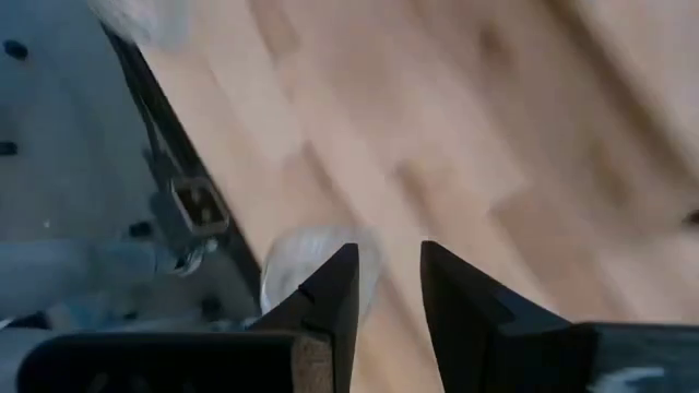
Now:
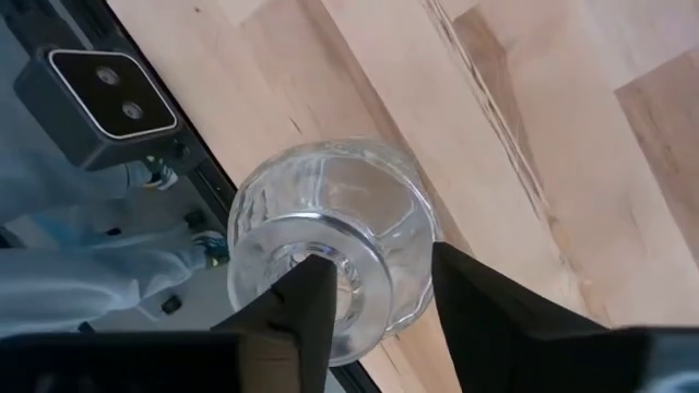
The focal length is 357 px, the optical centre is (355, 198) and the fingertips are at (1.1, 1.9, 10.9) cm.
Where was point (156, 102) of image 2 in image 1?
[217, 209]
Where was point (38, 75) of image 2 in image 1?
[164, 198]
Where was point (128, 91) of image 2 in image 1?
[204, 203]
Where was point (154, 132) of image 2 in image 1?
[215, 227]
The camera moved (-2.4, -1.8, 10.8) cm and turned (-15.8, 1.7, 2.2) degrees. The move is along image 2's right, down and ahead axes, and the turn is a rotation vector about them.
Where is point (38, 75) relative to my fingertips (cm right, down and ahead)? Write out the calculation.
In image 1: (164, 198)
Lens distortion: small
With the camera's turn undone = (164, 198) rotated by (15.8, -1.7, -2.2) degrees = (141, 104)
Disparity in x = 141 - 38 = 103 px
Pixels from centre = 141 - 355 = -214 px
Depth = (focal length * move right - pixels from centre * move ahead) / disparity = (357 * (-2.4) - (-214) * 10.8) / 103 = (-856.8 - (-2311.2)) / 103 = 1454.4 / 103 = 14.1 cm
Right of the camera: about -12.7 cm
Down from the camera: about -4.9 cm
From the fingertips = (right, down, depth) - fingertips = (-12.7, -4.9, 14.1) - (1.1, 1.9, 10.9) = (-13.8, -6.8, 3.2) cm
Between the fingers? no
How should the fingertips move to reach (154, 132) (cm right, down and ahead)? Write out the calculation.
In image 1: (215, 227)
Lens distortion: small
With the camera's turn undone = (215, 227) rotated by (15.8, -1.7, -2.2) degrees = (200, 133)
Disparity in x = 200 - 154 = 46 px
Pixels from centre = 200 - 355 = -155 px
Depth = (focal length * move right - pixels from centre * move ahead) / disparity = (357 * (-2.4) - (-155) * 10.8) / 46 = (-856.8 - (-1674)) / 46 = 817.2 / 46 = 17.8 cm
Right of the camera = (x - centre x) * depth / focal length = (154 - 355) * 17.8 / 357 = -10.0 cm
Down from the camera = (y - centre y) * depth / focal length = (132 - 198) * 17.8 / 357 = -3.3 cm
From the fingertips = (right, down, depth) - fingertips = (-10.0, -3.3, 17.8) - (1.1, 1.9, 10.9) = (-11.1, -5.2, 6.9) cm
Between the fingers? no
